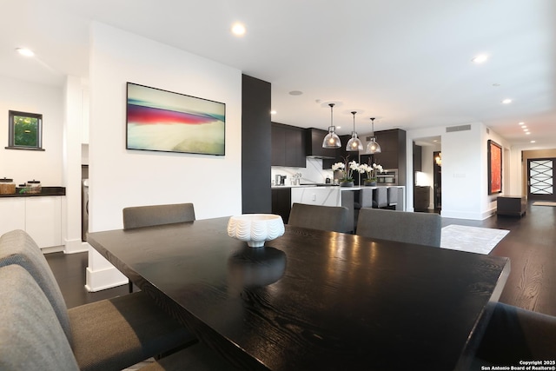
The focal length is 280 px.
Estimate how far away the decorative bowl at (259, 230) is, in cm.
117.8
